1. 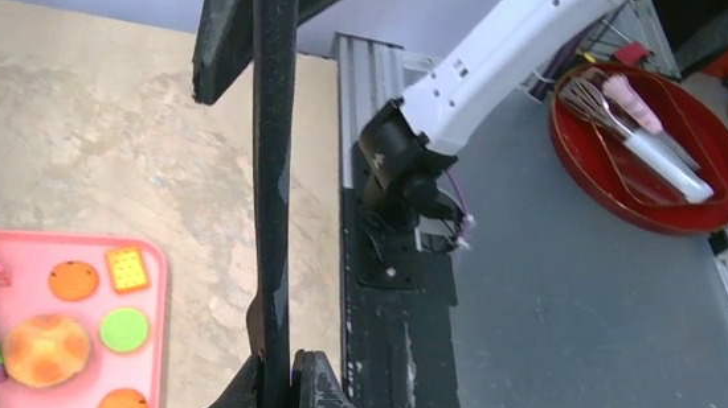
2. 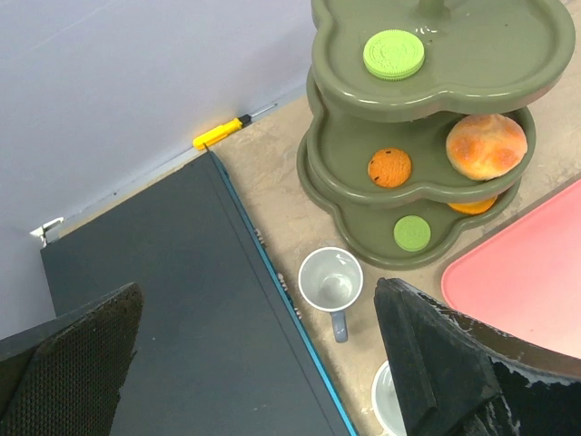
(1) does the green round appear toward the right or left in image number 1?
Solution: left
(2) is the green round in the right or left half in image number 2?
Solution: right
